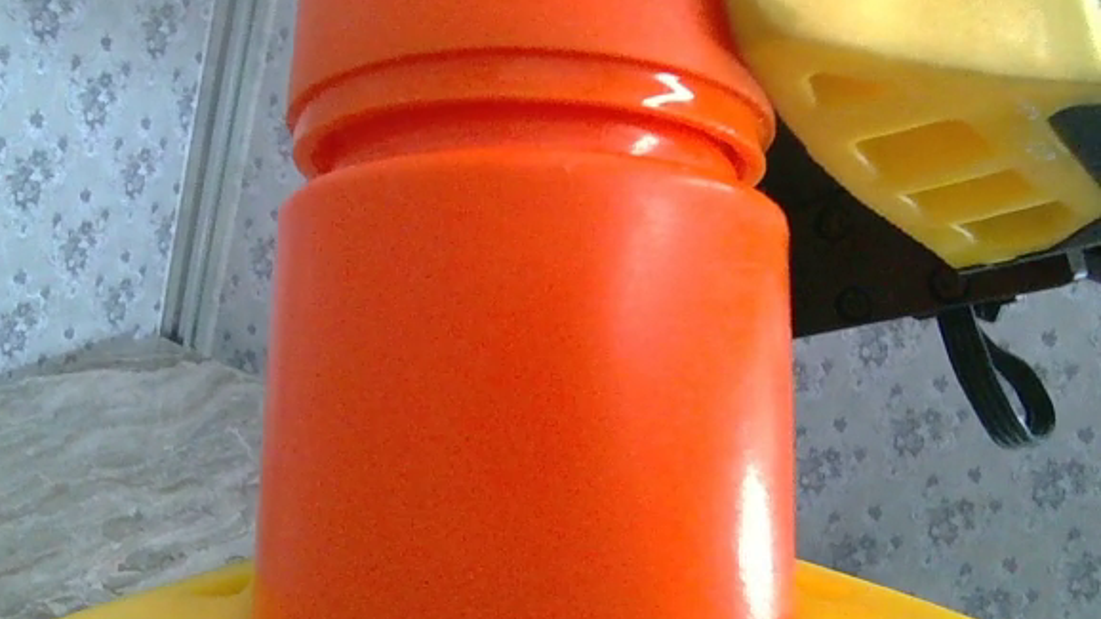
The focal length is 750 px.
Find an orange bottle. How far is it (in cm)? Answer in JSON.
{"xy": [526, 560], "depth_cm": 5.1}
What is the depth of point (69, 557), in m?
0.45
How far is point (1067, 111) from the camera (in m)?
0.07
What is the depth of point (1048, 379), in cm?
60.1
